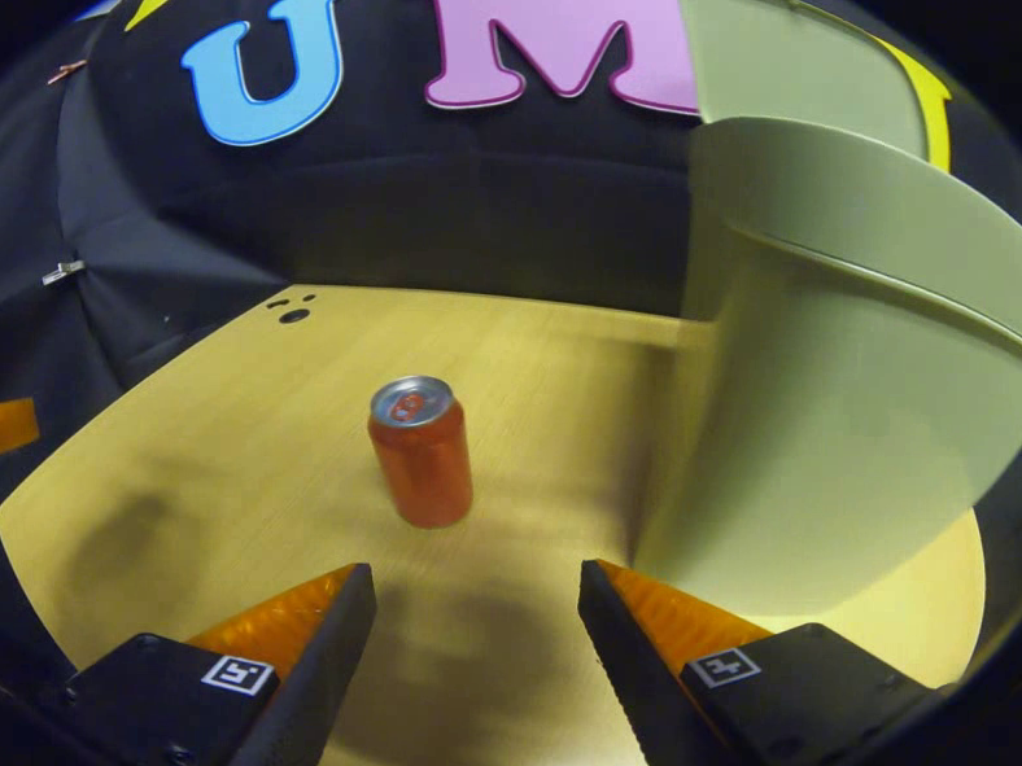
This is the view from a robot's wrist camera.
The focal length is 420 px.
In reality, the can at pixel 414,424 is 0.058 meters wide.
